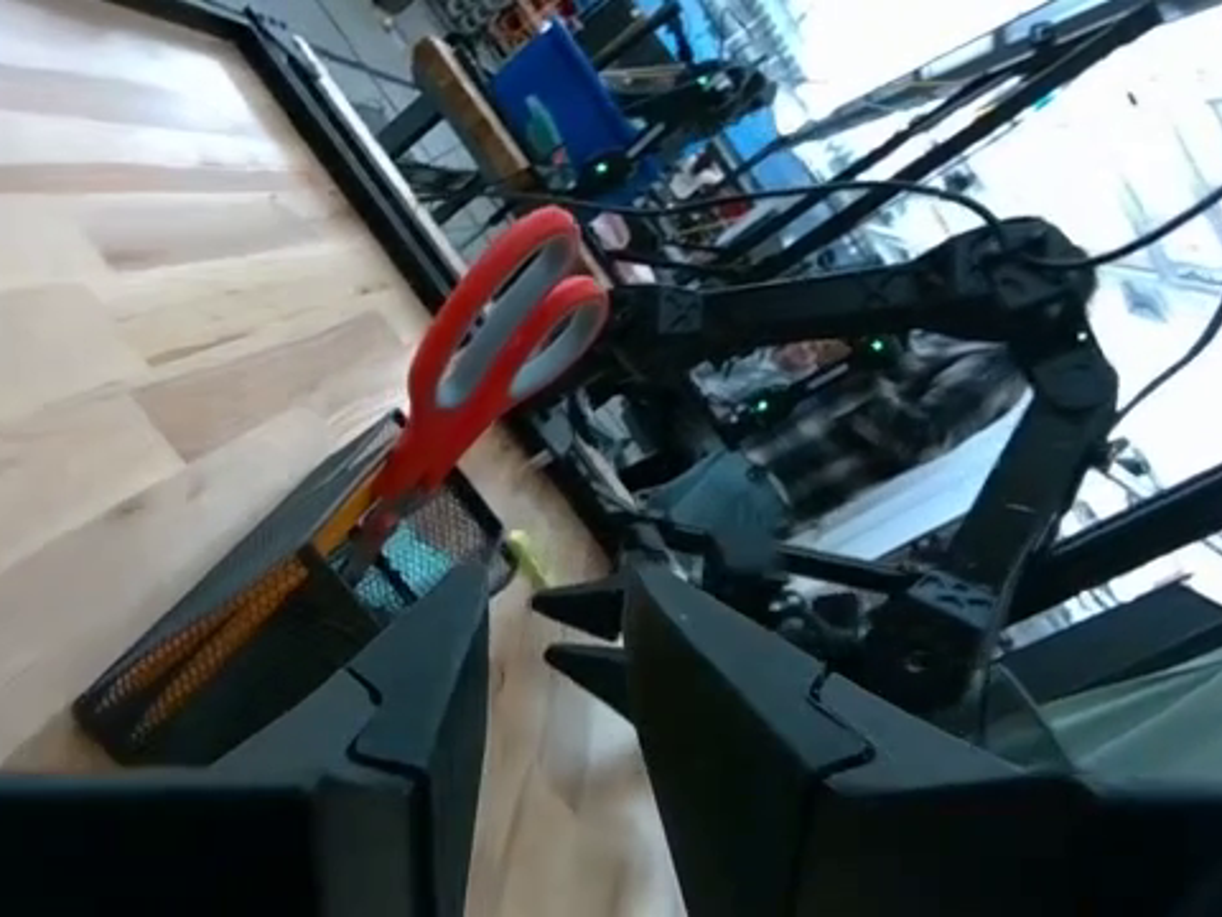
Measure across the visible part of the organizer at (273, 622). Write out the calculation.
Actual size ≈ 14.5 cm
Opposite edges: (105, 747), (468, 484)
Apparent size = √((468 − 105)² + (747 − 484)²) = 448 px
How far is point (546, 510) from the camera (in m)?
0.657
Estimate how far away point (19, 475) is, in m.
0.269
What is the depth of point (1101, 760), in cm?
233.1
